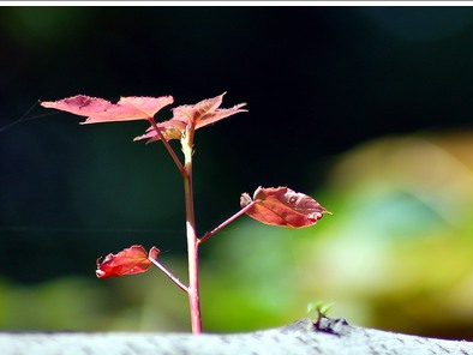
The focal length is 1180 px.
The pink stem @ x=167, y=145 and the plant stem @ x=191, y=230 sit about one inch from each other.
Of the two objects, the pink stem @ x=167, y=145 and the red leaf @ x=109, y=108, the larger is the red leaf.
